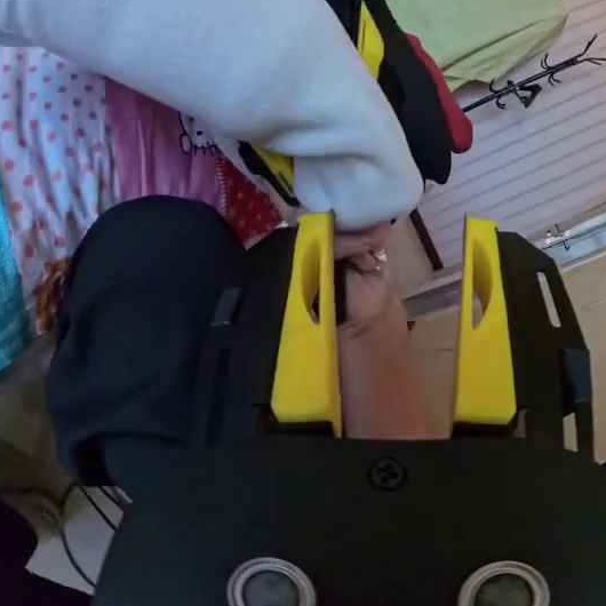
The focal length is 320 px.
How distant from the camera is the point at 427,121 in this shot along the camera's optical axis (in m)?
0.38

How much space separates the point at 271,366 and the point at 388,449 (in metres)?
0.04

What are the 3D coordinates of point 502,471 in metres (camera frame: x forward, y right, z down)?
(0.047, 0.032, 0.032)

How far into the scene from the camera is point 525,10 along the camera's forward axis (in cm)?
102.6

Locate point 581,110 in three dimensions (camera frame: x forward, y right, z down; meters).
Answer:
(1.283, 1.767, -1.200)

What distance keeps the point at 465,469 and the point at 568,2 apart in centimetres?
270.6

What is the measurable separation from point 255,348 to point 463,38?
2.07 metres

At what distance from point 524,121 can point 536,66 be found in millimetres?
399

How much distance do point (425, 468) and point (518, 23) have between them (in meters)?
2.23

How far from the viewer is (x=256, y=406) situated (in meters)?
0.08

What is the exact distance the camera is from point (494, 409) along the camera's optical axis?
6.1cm

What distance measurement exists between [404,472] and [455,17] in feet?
7.08

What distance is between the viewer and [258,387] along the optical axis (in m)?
0.08

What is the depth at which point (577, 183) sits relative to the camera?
151.6 centimetres

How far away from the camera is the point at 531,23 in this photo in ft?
3.43

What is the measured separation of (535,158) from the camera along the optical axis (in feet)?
5.32

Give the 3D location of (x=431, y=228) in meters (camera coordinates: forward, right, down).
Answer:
(2.271, 0.966, -0.554)

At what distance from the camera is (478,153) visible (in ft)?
5.99
